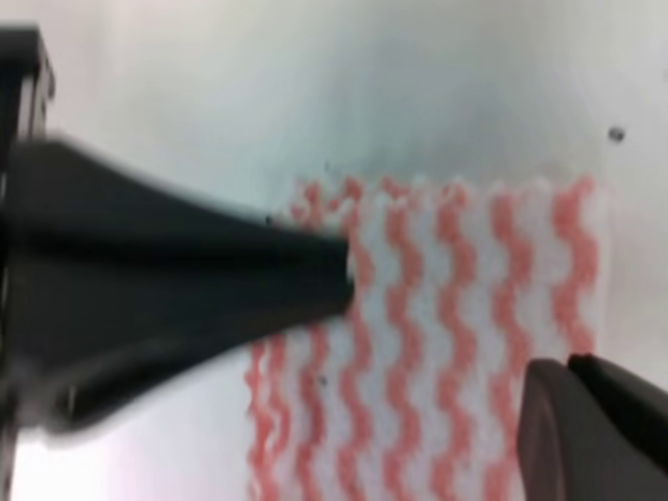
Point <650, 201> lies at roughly 154mm from the camera.
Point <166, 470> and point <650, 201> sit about 163mm from each other.
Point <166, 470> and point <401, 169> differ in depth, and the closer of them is point <401, 169>.
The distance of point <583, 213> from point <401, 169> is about 49mm.
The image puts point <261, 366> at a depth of 194mm.
